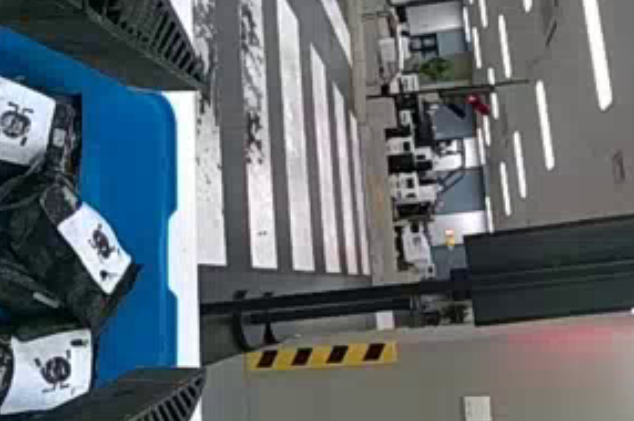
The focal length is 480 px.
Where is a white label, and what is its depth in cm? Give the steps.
Location: (85, 231)
Edge pixels: (75, 215), (120, 279)
Size in the image = √((120 − 75)² + (279 − 215)²) = 78 px
Actual size ≈ 6.0 cm
Depth = focal length × actual size / size in the image = 480 × 6.0 / 78 = 36.9 cm
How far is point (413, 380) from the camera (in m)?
2.40
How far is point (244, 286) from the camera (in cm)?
262.9
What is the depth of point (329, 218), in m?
4.72
